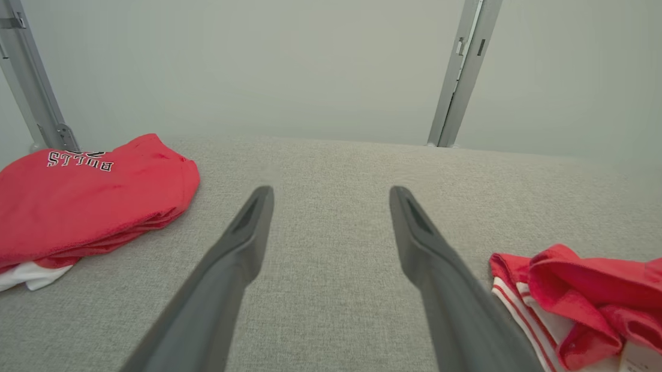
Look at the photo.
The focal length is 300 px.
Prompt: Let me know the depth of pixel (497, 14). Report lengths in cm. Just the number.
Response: 61.4

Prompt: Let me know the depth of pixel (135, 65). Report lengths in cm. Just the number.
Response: 65.6

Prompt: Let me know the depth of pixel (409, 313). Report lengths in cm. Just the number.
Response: 21.7

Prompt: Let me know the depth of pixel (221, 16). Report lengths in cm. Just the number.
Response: 60.5

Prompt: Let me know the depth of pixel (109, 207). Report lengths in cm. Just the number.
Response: 24.2

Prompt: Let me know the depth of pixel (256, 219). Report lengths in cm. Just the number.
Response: 8.4

